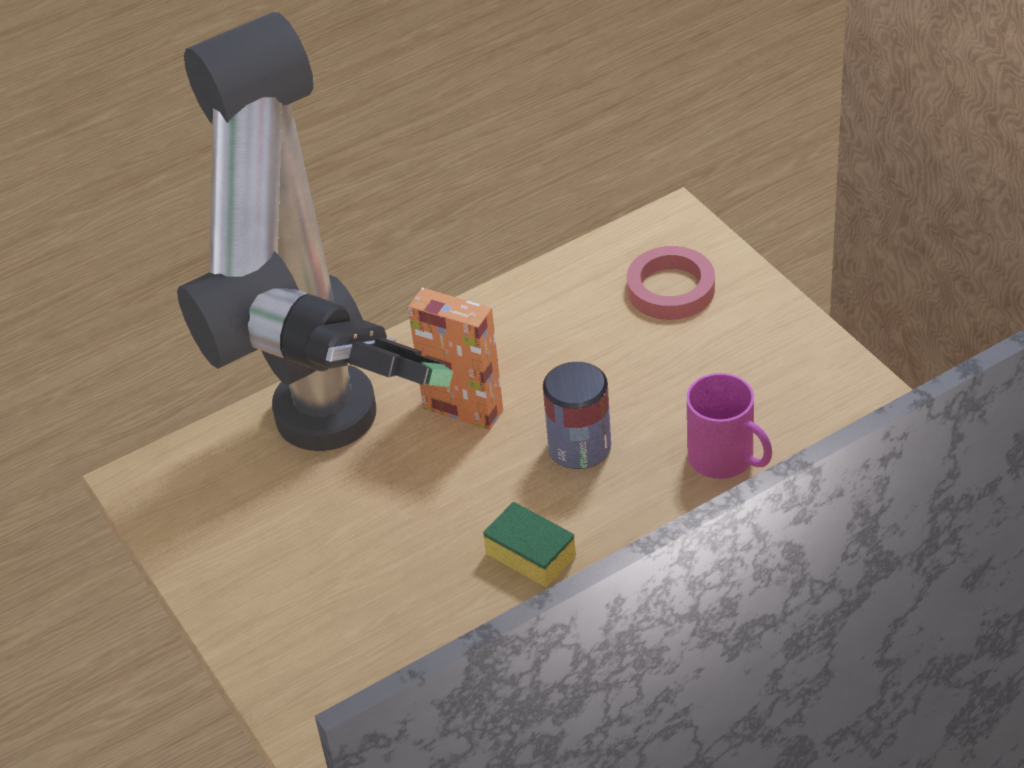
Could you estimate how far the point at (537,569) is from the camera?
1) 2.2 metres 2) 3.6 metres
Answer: 1) 2.2 metres
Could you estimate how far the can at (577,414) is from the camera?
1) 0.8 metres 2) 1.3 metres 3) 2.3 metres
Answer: 3) 2.3 metres
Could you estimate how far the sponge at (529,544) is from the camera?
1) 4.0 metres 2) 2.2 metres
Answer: 2) 2.2 metres
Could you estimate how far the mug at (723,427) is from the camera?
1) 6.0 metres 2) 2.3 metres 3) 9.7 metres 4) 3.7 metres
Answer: 2) 2.3 metres
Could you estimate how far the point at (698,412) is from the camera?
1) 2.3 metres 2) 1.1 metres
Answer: 1) 2.3 metres
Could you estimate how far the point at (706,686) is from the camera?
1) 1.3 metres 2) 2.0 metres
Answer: 2) 2.0 metres
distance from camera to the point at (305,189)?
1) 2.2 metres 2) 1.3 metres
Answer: 1) 2.2 metres
